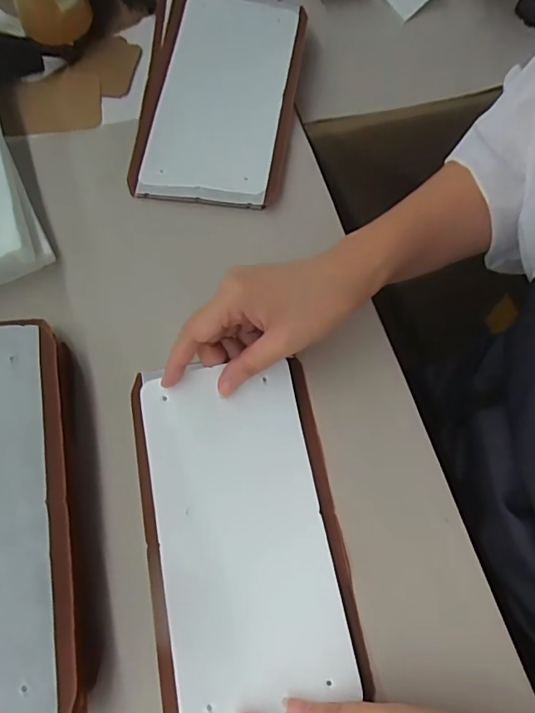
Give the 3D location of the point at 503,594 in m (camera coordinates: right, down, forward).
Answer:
(0.177, 0.183, 0.359)

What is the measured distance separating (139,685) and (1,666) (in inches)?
3.21

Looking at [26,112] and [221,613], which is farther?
[26,112]

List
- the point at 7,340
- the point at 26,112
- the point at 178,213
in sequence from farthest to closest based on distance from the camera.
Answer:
the point at 26,112, the point at 178,213, the point at 7,340

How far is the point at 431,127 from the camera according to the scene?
1.774 ft

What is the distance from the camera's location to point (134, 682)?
28.0 centimetres

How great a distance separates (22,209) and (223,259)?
0.161 m

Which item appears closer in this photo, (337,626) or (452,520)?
(337,626)

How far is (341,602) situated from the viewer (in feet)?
1.013

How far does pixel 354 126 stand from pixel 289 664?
47.6cm

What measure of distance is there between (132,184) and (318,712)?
420mm

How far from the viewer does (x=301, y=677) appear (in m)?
0.283

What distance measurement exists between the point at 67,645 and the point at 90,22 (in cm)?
53.6

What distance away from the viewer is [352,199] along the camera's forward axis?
0.592 m

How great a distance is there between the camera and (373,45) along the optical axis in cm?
59.9

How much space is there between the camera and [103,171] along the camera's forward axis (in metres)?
0.442

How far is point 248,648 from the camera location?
11.55 inches

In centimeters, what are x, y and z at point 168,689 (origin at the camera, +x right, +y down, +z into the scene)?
(-6.3, 20.9, 28.2)

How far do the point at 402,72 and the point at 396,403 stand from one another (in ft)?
1.506

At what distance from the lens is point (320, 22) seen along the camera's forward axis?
0.567m

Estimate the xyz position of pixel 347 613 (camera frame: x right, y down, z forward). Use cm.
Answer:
(5.2, 17.0, 30.6)

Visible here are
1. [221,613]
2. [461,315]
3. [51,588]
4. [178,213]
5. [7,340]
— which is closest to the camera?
[51,588]
